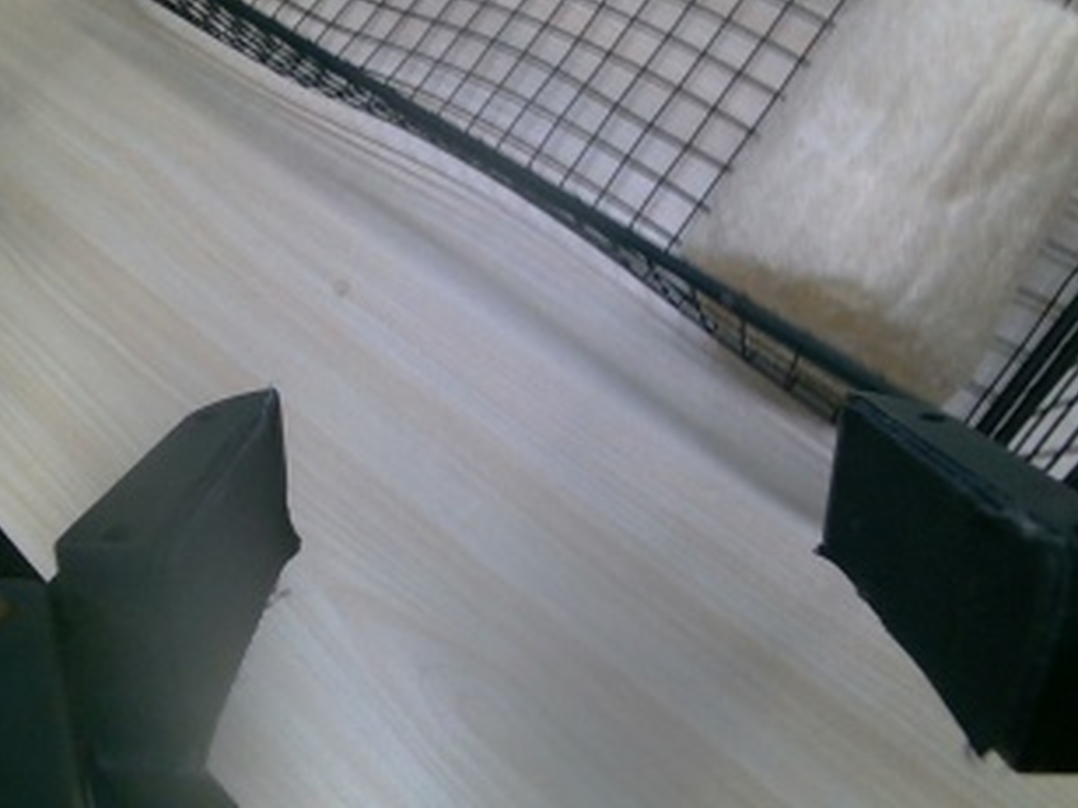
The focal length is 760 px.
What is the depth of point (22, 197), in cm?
32.1
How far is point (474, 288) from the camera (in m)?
0.242
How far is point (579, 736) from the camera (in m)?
0.206
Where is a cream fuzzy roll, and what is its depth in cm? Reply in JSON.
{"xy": [890, 197], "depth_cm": 14.6}
